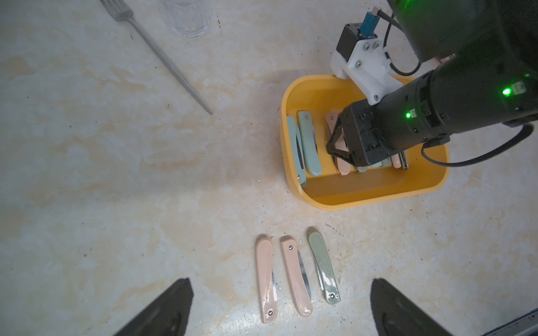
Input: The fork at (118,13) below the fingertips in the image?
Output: no
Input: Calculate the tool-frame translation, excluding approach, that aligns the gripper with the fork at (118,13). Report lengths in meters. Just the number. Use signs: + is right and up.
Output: (-0.213, 0.156)
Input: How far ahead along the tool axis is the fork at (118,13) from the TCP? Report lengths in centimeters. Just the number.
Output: 26.4
